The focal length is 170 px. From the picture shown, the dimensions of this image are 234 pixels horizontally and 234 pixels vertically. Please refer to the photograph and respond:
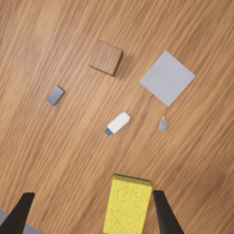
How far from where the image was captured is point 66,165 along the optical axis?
1.109 ft

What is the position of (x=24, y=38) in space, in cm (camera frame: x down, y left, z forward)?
(-14.0, 16.6, 30.4)

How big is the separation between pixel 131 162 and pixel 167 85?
160mm

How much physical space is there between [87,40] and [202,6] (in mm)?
200

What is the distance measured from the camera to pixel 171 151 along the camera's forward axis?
12.71 inches

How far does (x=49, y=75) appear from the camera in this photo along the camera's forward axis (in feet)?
1.02

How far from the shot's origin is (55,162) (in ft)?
1.11

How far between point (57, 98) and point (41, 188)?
19.1cm

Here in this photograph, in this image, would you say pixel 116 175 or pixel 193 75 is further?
pixel 116 175

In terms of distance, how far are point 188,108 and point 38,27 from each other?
30.4 cm

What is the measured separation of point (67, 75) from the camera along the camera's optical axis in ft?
1.02

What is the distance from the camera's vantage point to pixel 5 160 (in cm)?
34.3

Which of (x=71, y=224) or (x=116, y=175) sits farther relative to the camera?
(x=71, y=224)

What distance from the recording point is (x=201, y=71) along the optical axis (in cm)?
29.8

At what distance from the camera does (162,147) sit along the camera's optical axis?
32.3 cm

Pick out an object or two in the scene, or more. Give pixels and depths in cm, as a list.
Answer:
- block (55, 95): 30.8 cm
- cube (106, 58): 26.2 cm
- tile (167, 78): 30.0 cm
- sponge (127, 205): 31.7 cm
- plug (117, 123): 30.7 cm

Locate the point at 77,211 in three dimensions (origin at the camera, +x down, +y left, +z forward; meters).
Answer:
(0.196, 0.082, 0.353)

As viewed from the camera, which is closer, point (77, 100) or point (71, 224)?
point (77, 100)
